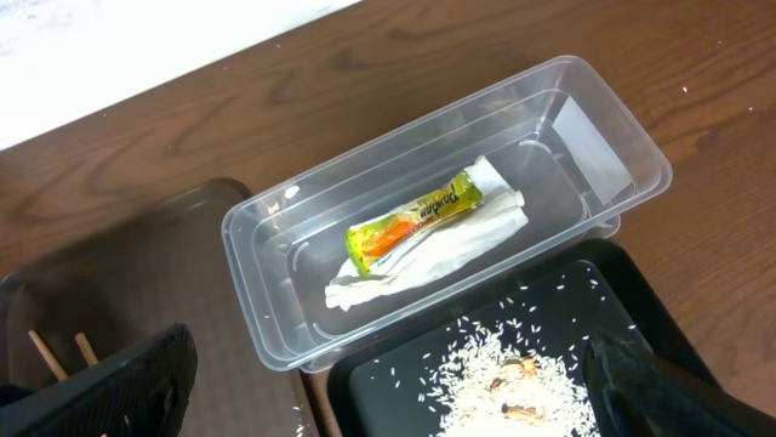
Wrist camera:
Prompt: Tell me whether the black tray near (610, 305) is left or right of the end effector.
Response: Right!

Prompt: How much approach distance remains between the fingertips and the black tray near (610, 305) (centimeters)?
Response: Roughly 21.0 cm ahead of the tips.

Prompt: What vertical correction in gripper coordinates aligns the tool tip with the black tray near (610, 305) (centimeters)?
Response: It's 14.2 cm down in the gripper's frame.

